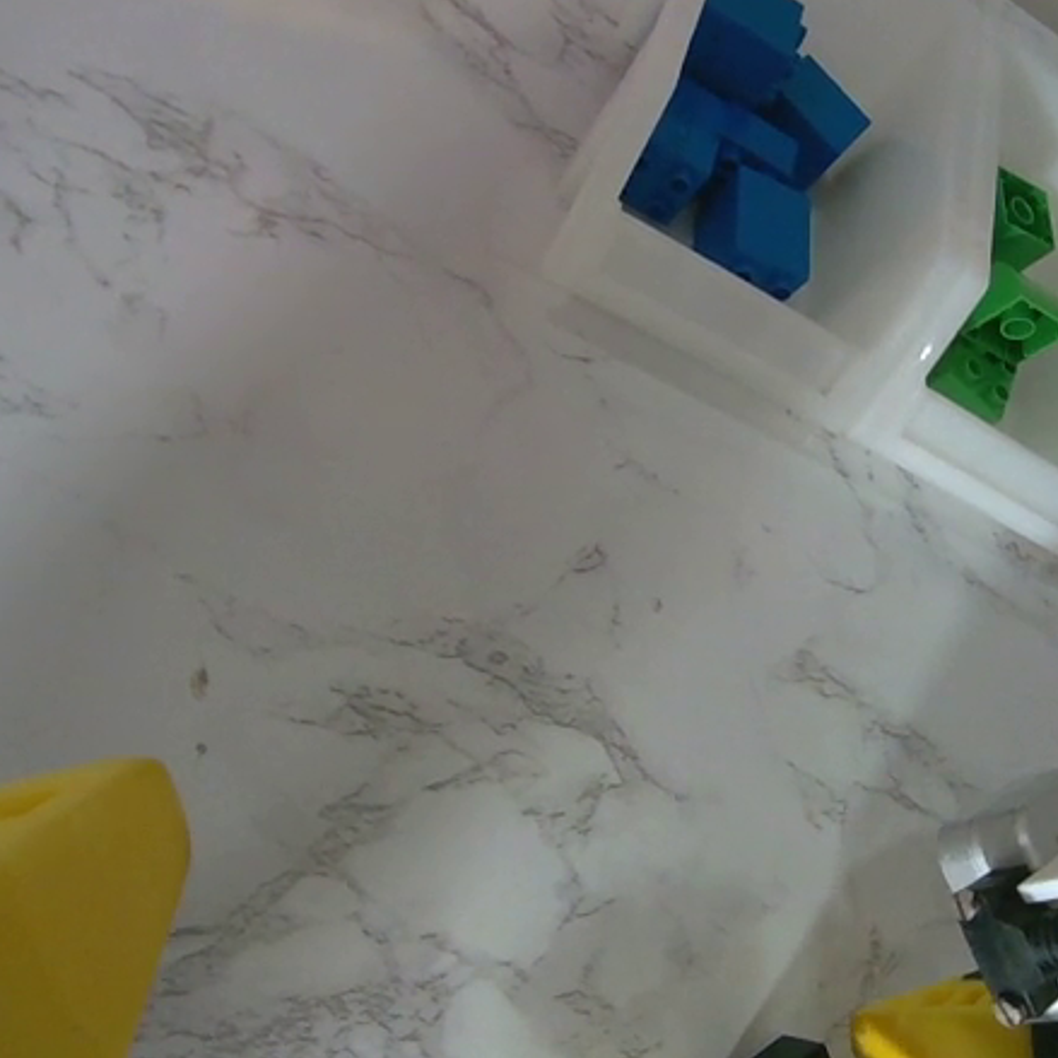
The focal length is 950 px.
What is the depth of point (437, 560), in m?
0.27
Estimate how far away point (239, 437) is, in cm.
25.7
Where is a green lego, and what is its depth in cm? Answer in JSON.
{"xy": [1025, 232], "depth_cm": 39.5}
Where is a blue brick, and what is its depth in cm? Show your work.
Position in the image: (753, 222)
Opposite edges: (709, 198), (809, 256)
Span in the image = sqrt((809 - 709)^2 + (256 - 198)^2) = 116 px
Actual span ≈ 4.3 cm
Distance from the camera = focal length * actual span / span in the image = 950 * 4.3 / 116 = 35.2 cm
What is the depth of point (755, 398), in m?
0.35
